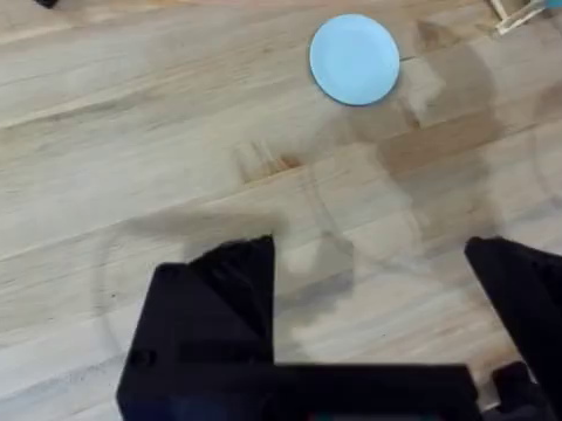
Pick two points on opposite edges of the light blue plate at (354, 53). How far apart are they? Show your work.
Physical span ≈ 11.5 cm
Edge pixels: (309, 59), (399, 59)
Apparent span = 399 − 309 = 90 px
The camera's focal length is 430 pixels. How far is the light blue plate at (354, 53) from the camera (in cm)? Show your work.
Distance = focal length × physical span / apparent span = 430 × 11.5 / 90 = 54.9 cm
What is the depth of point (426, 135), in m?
0.543
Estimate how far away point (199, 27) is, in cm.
50.9
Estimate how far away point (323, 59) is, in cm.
52.3
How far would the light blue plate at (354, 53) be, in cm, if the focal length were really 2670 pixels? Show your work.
Distance = focal length × physical span / apparent span = 2670 × 11.5 / 90 = 341.2 cm
